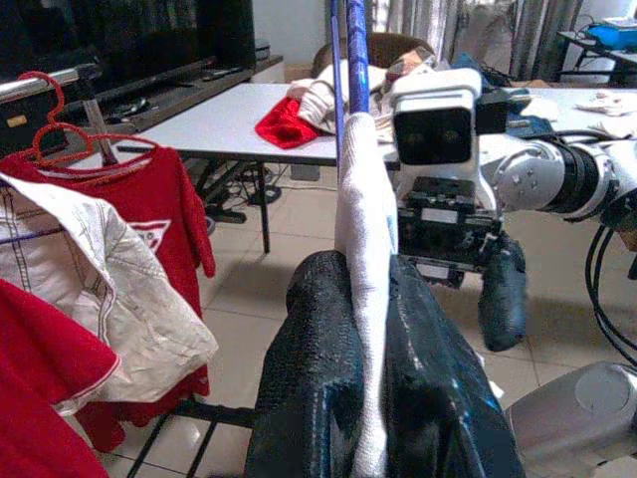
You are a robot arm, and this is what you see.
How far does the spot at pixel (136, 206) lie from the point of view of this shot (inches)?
Roughly 27.2 inches
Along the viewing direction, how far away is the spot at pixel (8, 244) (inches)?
Roughly 20.0 inches
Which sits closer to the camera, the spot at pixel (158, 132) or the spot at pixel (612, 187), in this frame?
The spot at pixel (612, 187)
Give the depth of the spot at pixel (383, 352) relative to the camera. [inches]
Roughly 2.6 inches
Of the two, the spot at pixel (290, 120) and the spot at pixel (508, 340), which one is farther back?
The spot at pixel (290, 120)
